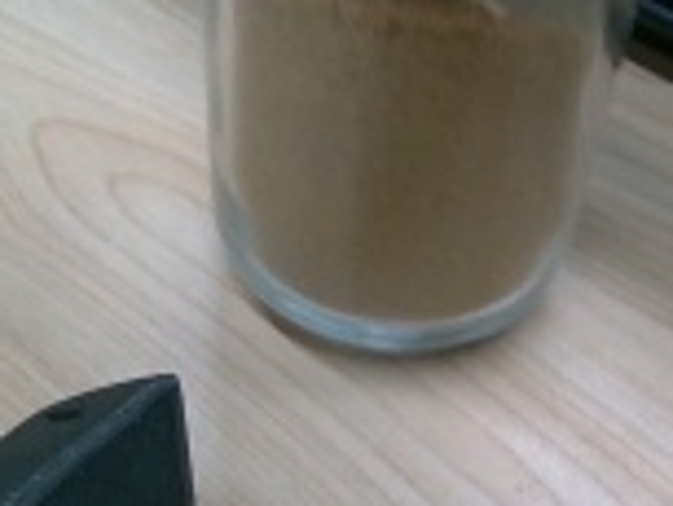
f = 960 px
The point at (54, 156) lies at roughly 14 centimetres from the camera.
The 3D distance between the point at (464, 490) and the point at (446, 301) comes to 2 centimetres.
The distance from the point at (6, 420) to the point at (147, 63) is 7 centimetres.
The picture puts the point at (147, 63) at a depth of 16 centimetres.
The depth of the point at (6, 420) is 11 centimetres.
